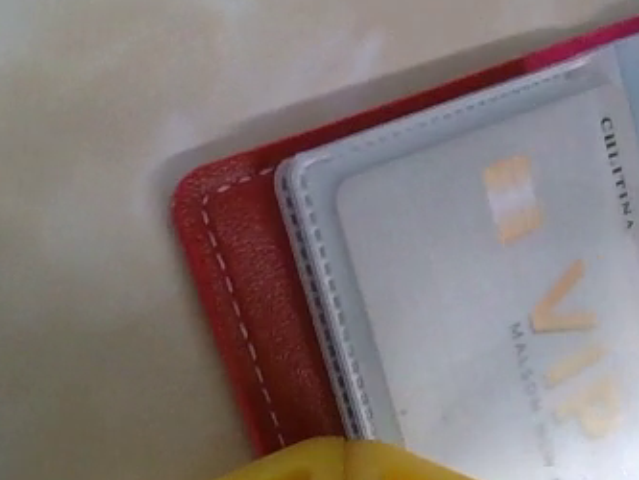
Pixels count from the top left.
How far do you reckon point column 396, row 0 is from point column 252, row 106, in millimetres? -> Looks like 28 millimetres.
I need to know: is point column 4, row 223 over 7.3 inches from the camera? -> no
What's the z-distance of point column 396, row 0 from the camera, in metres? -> 0.105 metres, roughly.
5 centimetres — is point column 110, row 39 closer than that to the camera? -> no
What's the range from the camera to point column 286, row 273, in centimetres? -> It's roughly 9.4 centimetres from the lens.
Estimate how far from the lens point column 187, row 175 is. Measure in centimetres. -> 8.9 centimetres, roughly.
